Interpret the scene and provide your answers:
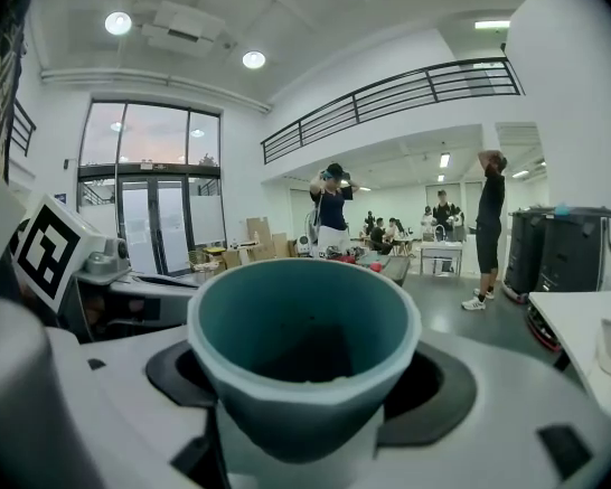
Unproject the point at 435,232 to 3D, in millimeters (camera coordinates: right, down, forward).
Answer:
(2191, -198, 2446)

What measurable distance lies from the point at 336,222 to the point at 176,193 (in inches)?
155.62

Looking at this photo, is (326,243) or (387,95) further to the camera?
(387,95)

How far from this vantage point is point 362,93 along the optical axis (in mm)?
2594

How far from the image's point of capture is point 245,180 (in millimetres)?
4347

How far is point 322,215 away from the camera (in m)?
1.632

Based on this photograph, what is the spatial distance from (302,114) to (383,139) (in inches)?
89.40

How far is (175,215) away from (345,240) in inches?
156.78

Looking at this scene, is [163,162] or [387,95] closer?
[387,95]

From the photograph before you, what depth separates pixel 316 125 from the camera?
3.403 metres

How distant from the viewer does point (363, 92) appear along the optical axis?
2574 mm

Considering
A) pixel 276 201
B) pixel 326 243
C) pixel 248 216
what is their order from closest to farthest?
pixel 326 243 → pixel 248 216 → pixel 276 201

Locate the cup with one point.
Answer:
(302, 335)

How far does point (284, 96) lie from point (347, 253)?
4.909m

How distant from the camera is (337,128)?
3.149 metres

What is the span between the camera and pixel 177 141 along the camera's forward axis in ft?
10.215

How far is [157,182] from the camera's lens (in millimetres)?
3002

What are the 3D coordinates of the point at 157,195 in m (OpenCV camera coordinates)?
(-3.424, -1.131, 3.049)
